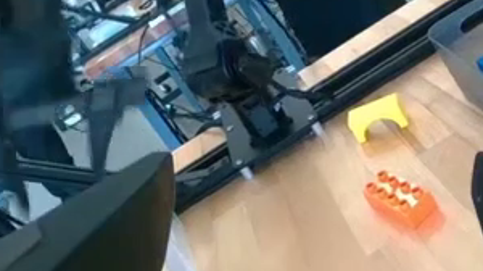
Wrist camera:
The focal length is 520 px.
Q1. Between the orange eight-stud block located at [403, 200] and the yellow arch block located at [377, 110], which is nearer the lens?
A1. the orange eight-stud block

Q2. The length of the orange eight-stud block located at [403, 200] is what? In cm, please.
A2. 6.4 centimetres

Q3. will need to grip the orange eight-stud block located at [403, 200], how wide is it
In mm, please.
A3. 37 millimetres

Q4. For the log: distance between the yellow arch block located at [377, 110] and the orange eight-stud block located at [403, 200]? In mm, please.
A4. 154 millimetres

